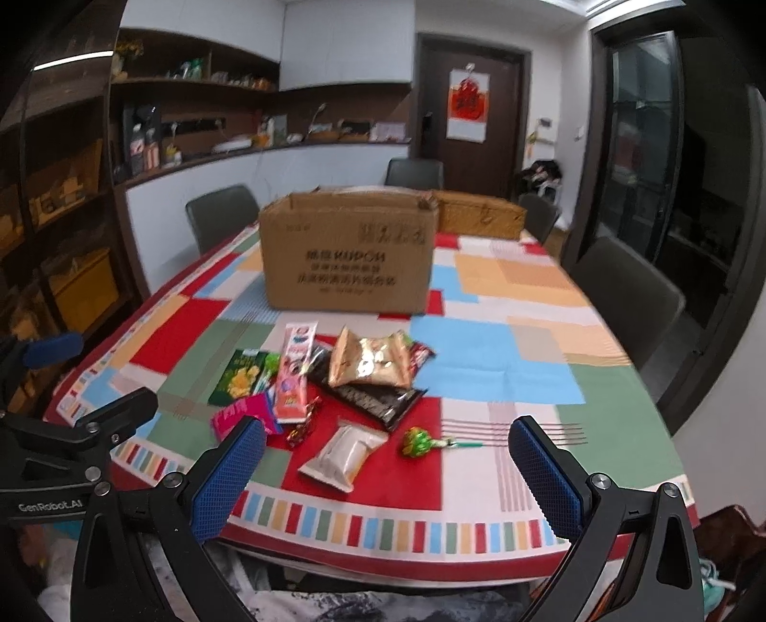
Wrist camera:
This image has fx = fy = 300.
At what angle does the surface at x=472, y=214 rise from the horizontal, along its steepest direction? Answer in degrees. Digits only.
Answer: 87
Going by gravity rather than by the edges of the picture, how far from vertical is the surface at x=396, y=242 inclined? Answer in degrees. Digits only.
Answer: 0
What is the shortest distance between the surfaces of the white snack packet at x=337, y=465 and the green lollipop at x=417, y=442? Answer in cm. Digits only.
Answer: 1.5
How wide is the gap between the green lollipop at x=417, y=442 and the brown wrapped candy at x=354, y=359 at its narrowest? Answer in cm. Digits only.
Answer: 5.2
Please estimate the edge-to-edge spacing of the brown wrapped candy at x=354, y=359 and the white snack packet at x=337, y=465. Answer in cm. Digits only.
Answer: 4.5
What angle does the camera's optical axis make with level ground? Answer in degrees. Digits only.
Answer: 33
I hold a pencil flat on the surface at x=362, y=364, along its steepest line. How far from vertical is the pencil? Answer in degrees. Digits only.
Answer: 53
